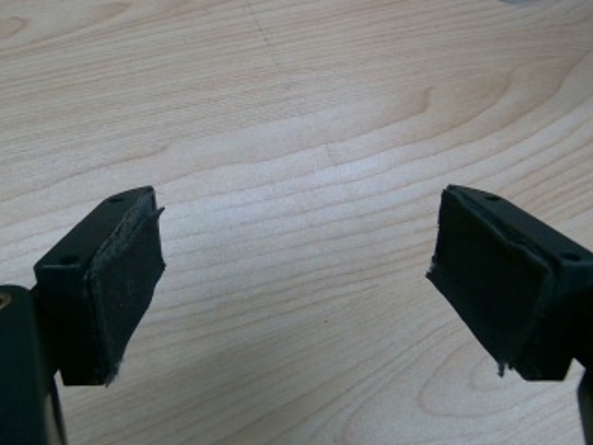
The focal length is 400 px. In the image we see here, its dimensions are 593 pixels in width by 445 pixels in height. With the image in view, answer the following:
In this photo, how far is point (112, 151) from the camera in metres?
0.170

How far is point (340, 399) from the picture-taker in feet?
0.462

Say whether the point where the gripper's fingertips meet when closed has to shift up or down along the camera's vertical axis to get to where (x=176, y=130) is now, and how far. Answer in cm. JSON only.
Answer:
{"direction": "up", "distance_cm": 3.7}

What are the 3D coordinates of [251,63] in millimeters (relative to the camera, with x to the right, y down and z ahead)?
(-23, -80, 201)

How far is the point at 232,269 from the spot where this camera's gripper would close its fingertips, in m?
0.057

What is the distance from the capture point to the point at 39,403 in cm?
4.9

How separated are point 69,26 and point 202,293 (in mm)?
156

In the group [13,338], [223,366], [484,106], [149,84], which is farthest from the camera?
[484,106]

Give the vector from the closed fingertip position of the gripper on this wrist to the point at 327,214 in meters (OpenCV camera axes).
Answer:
(0.014, 0.001, 0.063)

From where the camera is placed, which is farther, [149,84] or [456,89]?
[456,89]

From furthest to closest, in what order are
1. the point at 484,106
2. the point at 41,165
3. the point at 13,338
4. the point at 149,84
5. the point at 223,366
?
the point at 484,106 > the point at 149,84 > the point at 41,165 > the point at 223,366 > the point at 13,338

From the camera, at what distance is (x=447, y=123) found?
20.2 centimetres

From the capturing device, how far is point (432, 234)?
0.174 metres

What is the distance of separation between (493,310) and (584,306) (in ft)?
0.054

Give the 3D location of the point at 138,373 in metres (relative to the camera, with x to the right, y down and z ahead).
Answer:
(-0.054, 0.052, 0.134)

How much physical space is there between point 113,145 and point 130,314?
10.9 cm

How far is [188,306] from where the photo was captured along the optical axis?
146mm

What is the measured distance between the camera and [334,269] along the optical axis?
0.161m

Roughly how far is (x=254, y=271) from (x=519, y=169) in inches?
5.34

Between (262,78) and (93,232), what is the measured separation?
141 mm

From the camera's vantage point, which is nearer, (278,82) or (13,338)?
(13,338)

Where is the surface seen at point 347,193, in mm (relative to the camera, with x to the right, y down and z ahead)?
(22, -12, 177)

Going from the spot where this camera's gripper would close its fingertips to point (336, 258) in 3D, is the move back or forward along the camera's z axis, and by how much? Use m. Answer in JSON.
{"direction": "forward", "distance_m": 0.055}

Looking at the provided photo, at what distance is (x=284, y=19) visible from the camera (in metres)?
0.218

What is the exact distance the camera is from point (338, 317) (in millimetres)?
153

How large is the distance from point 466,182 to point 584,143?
0.073 metres

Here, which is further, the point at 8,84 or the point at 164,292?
the point at 8,84
